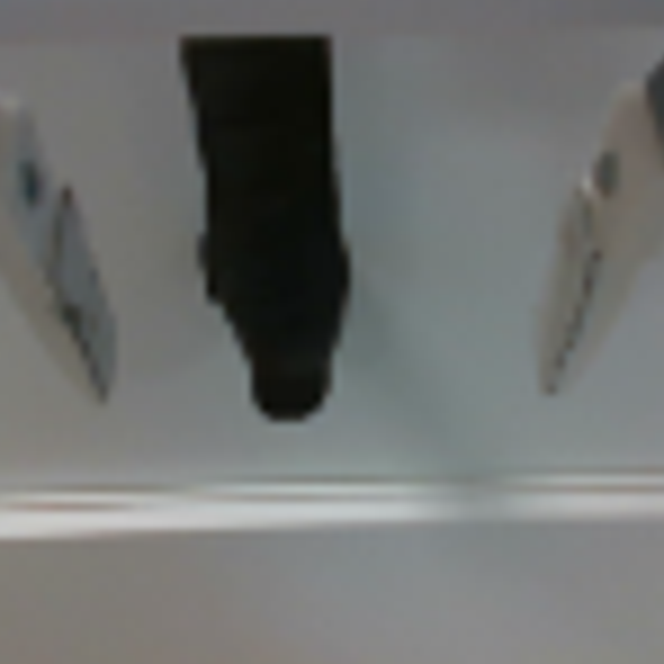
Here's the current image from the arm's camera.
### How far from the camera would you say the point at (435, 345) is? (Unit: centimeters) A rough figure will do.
Somewhere near 30 centimeters.

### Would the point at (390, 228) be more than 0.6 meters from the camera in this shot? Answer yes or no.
no

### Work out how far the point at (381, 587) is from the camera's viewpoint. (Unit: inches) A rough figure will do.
About 14 inches.

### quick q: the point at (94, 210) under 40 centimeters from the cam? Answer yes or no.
yes

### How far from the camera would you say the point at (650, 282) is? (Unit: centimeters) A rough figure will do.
Estimated at 29 centimeters.

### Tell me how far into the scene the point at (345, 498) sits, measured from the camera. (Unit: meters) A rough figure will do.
It's roughly 0.34 meters from the lens.

